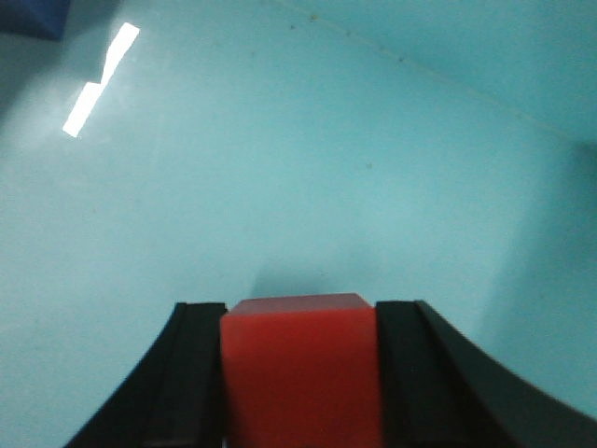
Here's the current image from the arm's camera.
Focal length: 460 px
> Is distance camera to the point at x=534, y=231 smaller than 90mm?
No
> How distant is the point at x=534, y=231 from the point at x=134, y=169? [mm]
140mm
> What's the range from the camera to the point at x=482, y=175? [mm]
163mm
